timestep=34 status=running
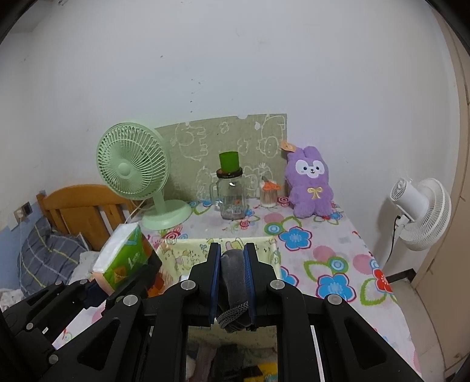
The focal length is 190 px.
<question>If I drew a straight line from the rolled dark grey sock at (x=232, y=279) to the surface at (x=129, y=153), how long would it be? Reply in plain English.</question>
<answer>The distance of the rolled dark grey sock at (x=232, y=279) from the surface at (x=129, y=153) is about 39.8 cm.</answer>
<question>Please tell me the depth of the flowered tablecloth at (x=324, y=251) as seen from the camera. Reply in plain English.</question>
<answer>The estimated depth of the flowered tablecloth at (x=324, y=251) from the camera is 36.5 cm.</answer>
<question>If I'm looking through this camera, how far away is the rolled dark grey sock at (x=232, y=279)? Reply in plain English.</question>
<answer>The rolled dark grey sock at (x=232, y=279) is at a depth of 10.0 cm.</answer>
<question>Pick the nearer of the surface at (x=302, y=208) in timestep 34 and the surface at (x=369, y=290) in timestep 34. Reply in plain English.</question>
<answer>Of the two, the surface at (x=302, y=208) in timestep 34 and the surface at (x=369, y=290) in timestep 34, the one nearest the camera is the surface at (x=369, y=290) in timestep 34.</answer>
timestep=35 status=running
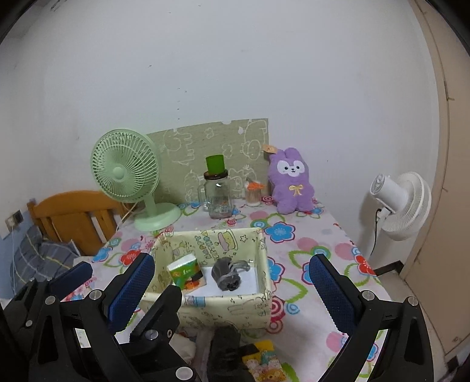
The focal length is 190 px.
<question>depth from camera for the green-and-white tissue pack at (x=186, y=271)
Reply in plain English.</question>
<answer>The camera is separated from the green-and-white tissue pack at (x=186, y=271) by 28.3 cm.</answer>
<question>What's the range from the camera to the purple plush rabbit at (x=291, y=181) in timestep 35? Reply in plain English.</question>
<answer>Seen from the camera, the purple plush rabbit at (x=291, y=181) in timestep 35 lies at a depth of 54.2 cm.</answer>
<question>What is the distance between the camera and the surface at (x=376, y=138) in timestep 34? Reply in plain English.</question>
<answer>The depth of the surface at (x=376, y=138) in timestep 34 is 52.1 cm.</answer>
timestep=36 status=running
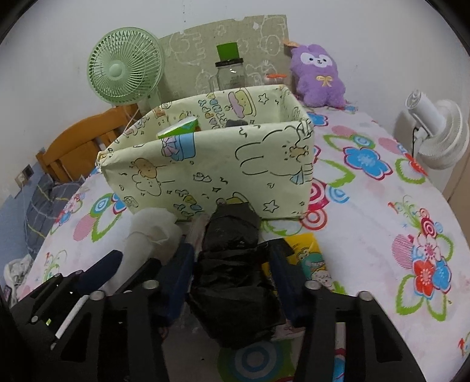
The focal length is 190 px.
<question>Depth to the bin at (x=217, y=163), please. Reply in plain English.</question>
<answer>The depth of the bin at (x=217, y=163) is 13.3 cm.</answer>
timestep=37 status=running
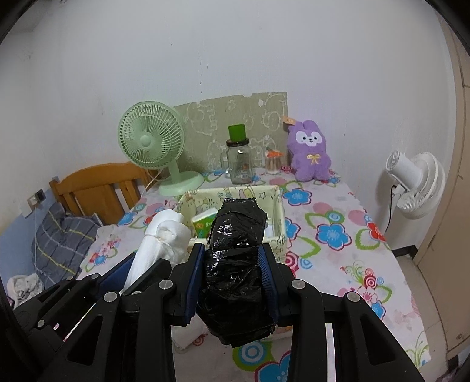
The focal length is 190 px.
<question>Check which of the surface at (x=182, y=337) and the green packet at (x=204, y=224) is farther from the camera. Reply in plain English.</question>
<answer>For the surface at (x=182, y=337) versus the green packet at (x=204, y=224), the deeper object is the green packet at (x=204, y=224).</answer>
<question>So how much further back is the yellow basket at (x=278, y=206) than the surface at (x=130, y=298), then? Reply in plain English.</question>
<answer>The offset in depth of the yellow basket at (x=278, y=206) relative to the surface at (x=130, y=298) is 23.9 cm.</answer>
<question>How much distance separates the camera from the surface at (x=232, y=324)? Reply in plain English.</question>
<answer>The estimated depth of the surface at (x=232, y=324) from the camera is 8.1 cm.</answer>
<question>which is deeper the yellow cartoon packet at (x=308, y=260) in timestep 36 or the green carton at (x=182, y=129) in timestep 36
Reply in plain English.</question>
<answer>Comparing how far the yellow cartoon packet at (x=308, y=260) in timestep 36 and the green carton at (x=182, y=129) in timestep 36 are from the camera, the farther is the green carton.</answer>
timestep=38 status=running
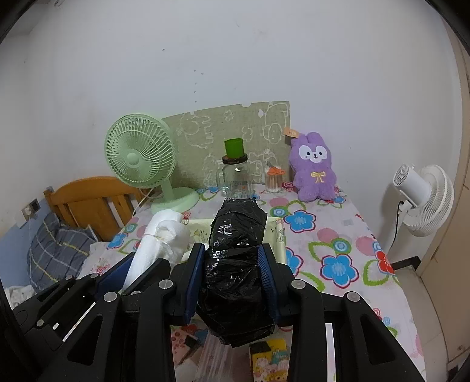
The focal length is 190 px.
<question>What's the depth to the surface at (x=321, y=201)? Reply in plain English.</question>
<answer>The surface at (x=321, y=201) has a depth from the camera of 50.3 cm.</answer>
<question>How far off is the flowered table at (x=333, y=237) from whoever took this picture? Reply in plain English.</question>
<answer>In this image, the depth of the flowered table at (x=333, y=237) is roughly 36.8 cm.</answer>
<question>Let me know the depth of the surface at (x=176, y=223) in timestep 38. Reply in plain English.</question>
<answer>From the lens, the surface at (x=176, y=223) in timestep 38 is about 14.6 cm away.</answer>
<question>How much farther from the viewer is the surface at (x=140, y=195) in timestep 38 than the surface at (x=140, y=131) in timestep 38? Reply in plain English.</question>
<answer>How much farther the surface at (x=140, y=195) in timestep 38 is than the surface at (x=140, y=131) in timestep 38 from the camera: 30.3 cm.</answer>
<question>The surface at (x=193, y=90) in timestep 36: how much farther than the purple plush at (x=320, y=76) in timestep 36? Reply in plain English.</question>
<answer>Relative to the purple plush at (x=320, y=76) in timestep 36, the surface at (x=193, y=90) in timestep 36 is further back by 17.9 cm.</answer>
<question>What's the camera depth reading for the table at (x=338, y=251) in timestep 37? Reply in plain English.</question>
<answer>The distance from the camera to the table at (x=338, y=251) in timestep 37 is 30.1 cm.</answer>
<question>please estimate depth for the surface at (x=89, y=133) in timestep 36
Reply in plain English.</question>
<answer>Measured from the camera, the surface at (x=89, y=133) in timestep 36 is 61.4 cm away.</answer>
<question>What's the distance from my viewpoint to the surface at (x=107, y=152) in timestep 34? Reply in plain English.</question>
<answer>The range from the camera to the surface at (x=107, y=152) in timestep 34 is 38.3 cm.</answer>
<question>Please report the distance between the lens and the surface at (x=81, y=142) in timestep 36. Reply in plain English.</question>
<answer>As far as I can tell, the surface at (x=81, y=142) in timestep 36 is 64.4 cm from the camera.</answer>
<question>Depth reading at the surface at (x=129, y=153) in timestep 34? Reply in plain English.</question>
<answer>Measured from the camera, the surface at (x=129, y=153) in timestep 34 is 38.0 cm away.</answer>
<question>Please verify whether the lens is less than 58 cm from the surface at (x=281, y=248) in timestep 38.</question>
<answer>Yes</answer>
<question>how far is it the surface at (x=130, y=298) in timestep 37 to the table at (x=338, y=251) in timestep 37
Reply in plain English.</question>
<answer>The vector from the surface at (x=130, y=298) in timestep 37 to the table at (x=338, y=251) in timestep 37 has a length of 34.7 cm.</answer>
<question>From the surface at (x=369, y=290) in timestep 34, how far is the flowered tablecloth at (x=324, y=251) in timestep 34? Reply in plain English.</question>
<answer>The segment joining the surface at (x=369, y=290) in timestep 34 and the flowered tablecloth at (x=324, y=251) in timestep 34 has a length of 14.1 cm.</answer>
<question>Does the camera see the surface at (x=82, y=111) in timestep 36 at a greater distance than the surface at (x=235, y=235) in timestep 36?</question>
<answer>Yes</answer>
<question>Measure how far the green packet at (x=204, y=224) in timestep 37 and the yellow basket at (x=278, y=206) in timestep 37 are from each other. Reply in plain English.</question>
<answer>Taking depth into account, the green packet at (x=204, y=224) in timestep 37 and the yellow basket at (x=278, y=206) in timestep 37 are 13.6 cm apart.</answer>
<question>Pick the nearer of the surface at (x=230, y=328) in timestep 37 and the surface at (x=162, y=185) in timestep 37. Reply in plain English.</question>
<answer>Comparing the surface at (x=230, y=328) in timestep 37 and the surface at (x=162, y=185) in timestep 37, the smaller distance from the camera belongs to the surface at (x=230, y=328) in timestep 37.</answer>
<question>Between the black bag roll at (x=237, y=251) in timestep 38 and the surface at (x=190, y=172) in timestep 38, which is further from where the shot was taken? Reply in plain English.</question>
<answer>Checking the surface at (x=190, y=172) in timestep 38 against the black bag roll at (x=237, y=251) in timestep 38, the farther from the camera turns out to be the surface at (x=190, y=172) in timestep 38.</answer>
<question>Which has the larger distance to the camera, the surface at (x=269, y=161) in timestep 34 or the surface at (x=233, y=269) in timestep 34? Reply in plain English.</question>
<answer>Looking at the surface at (x=269, y=161) in timestep 34 and the surface at (x=233, y=269) in timestep 34, the one further back is the surface at (x=269, y=161) in timestep 34.</answer>
